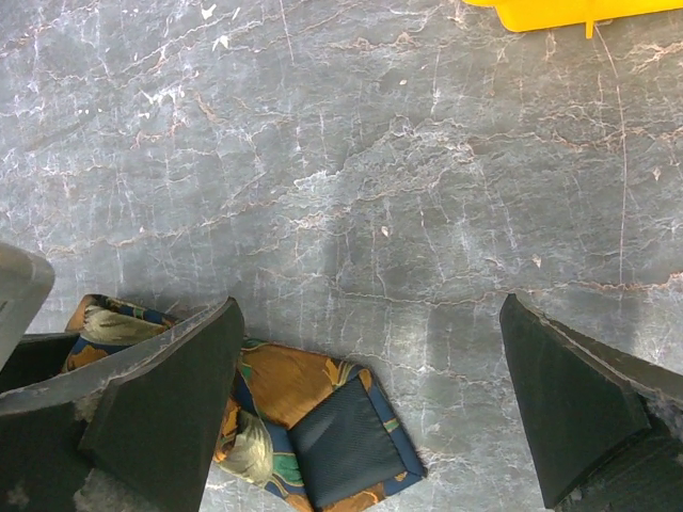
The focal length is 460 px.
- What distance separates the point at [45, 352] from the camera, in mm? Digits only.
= 235
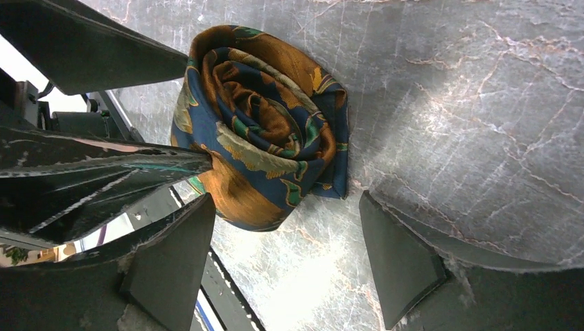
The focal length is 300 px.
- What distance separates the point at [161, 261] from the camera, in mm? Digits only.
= 87
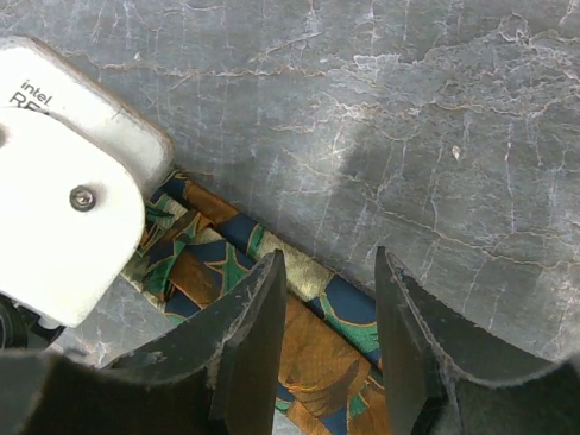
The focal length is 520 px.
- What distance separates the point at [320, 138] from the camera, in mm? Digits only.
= 226
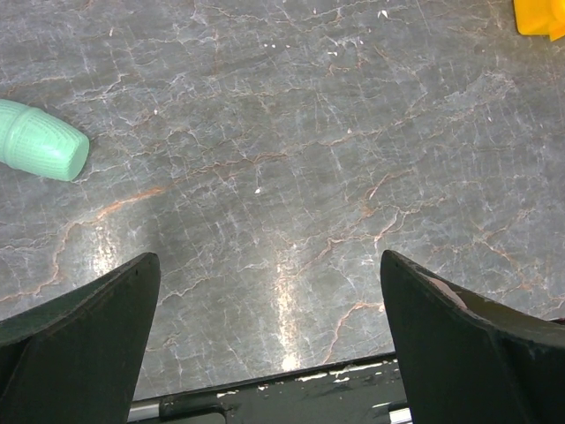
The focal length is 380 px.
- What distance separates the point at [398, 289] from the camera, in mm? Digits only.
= 127
